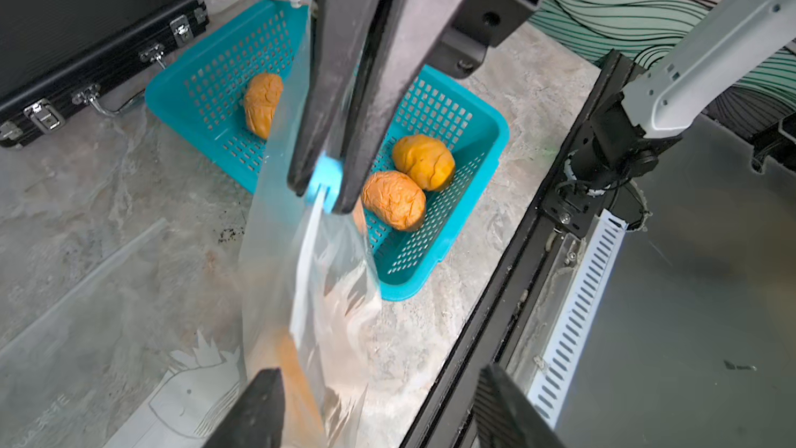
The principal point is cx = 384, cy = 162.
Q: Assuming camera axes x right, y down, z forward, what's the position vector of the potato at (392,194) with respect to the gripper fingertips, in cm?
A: (1.4, -2.7, 33.7)
